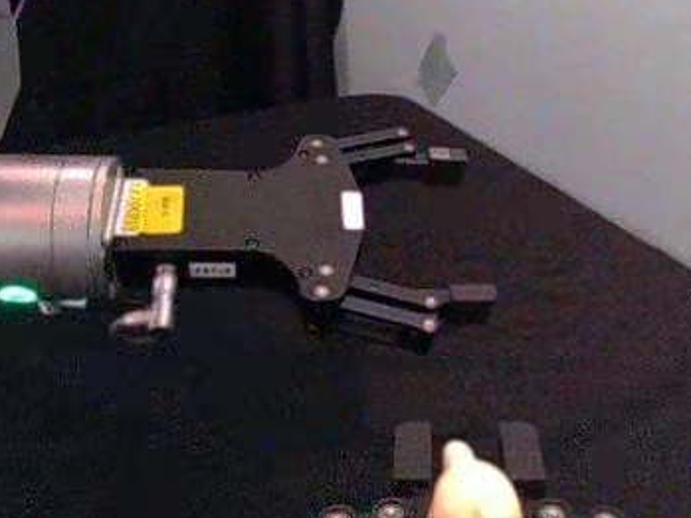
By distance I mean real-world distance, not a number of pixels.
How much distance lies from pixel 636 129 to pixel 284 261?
0.34 metres

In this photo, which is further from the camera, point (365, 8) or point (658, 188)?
point (365, 8)

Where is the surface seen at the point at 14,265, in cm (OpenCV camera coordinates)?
(-12.1, 0.2, 30.1)

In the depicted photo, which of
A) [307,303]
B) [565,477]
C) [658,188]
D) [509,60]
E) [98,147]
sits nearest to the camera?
[307,303]

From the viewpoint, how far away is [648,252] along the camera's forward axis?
533 mm

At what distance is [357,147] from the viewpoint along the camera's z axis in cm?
35.0

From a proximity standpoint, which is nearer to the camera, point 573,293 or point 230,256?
point 230,256

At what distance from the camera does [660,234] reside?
21.37 inches

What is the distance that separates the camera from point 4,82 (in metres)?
0.26

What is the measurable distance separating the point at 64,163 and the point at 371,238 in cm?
28.9

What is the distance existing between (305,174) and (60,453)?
0.18 metres

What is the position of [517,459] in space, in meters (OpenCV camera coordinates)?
(0.032, 0.037, 0.144)

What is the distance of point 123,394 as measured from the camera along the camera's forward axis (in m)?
0.43

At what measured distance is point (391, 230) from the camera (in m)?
0.58

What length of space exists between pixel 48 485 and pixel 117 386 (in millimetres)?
70

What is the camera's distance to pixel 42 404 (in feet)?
1.38

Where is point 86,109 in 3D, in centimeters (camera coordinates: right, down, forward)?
(-28.6, -16.7, 88.7)

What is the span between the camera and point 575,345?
0.45 meters

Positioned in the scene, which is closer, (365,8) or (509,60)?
(509,60)

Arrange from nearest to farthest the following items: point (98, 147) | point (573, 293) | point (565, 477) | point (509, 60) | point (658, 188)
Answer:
point (565, 477), point (573, 293), point (658, 188), point (509, 60), point (98, 147)

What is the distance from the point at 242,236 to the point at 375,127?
463 millimetres

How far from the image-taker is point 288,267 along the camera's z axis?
304 millimetres

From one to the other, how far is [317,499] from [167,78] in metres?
0.66
